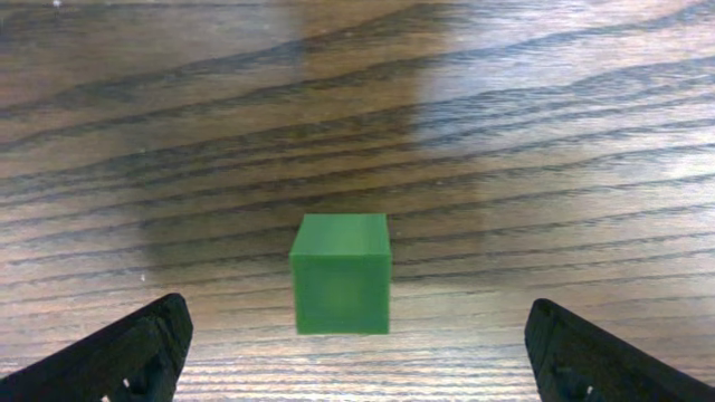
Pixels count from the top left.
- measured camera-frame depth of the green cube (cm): 9.2
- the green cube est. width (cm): 2.5
